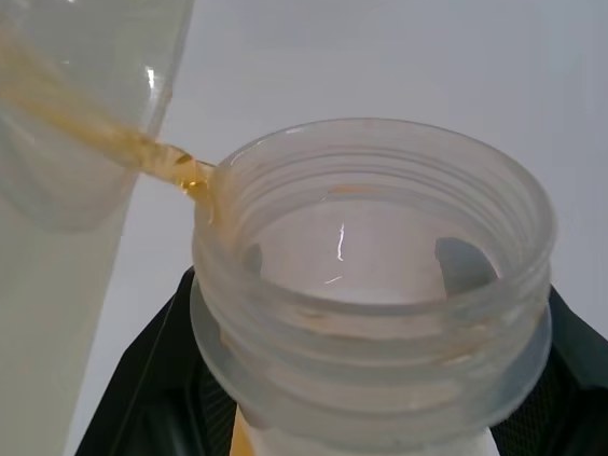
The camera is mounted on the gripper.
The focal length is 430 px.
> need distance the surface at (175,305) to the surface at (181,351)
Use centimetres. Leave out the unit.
0.9
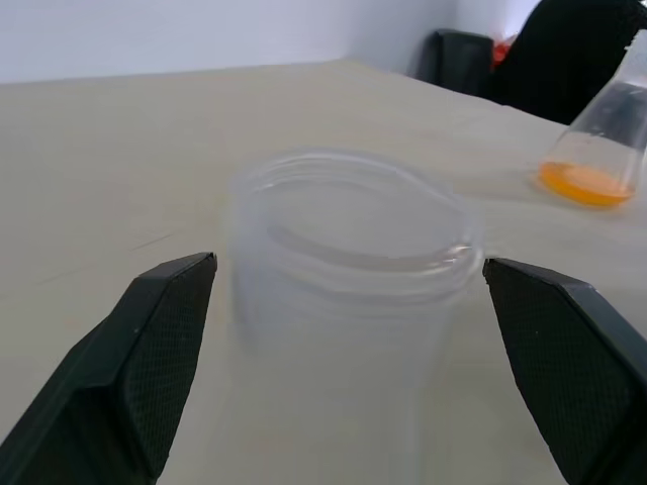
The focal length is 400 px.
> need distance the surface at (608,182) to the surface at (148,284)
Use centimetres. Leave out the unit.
42.5
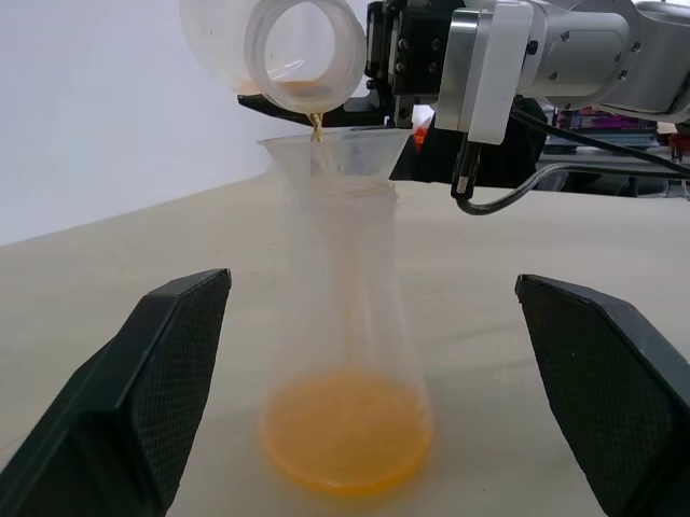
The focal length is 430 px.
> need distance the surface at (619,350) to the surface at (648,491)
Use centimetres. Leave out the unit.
2.0
